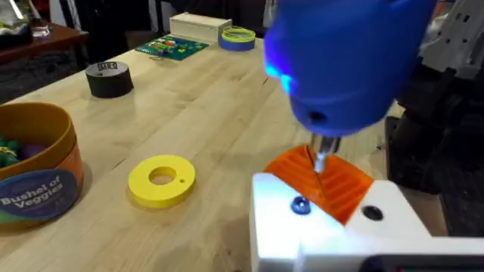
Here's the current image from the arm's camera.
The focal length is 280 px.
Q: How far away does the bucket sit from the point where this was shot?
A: 280 mm
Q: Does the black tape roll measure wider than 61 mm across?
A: yep
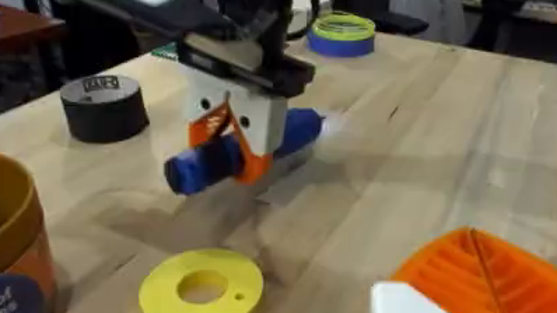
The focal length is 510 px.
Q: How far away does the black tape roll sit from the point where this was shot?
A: 550 mm
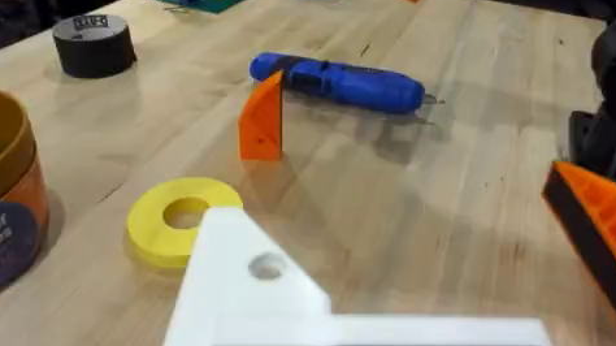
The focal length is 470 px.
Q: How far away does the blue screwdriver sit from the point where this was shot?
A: 530 mm
